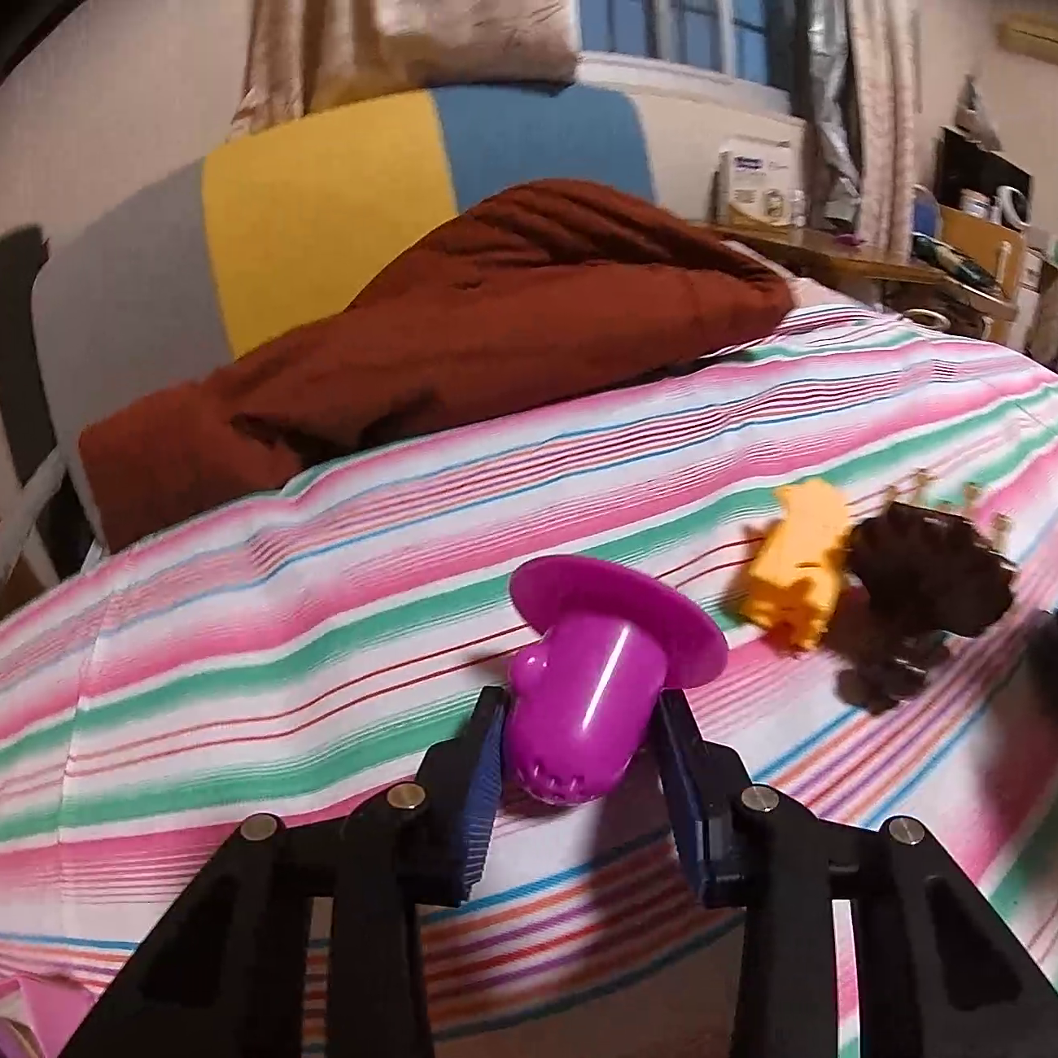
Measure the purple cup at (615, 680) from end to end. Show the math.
Physical span ≈ 4.6 cm
Opposite edges: (612, 788), (620, 566)
Span in the image = sqrt((620 - 612)^2 + (788 - 566)^2) = 222 px
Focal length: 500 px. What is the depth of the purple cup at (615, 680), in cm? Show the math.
Distance from the camera = focal length * physical span / span in the image = 500 * 4.6 / 222 = 10.4 cm
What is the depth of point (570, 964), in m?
0.09
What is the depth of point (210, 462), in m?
0.23
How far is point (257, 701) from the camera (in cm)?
14.3
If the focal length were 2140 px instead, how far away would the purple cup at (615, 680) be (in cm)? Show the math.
Distance from the camera = focal length * physical span / span in the image = 2140 * 4.6 / 222 = 44.3 cm
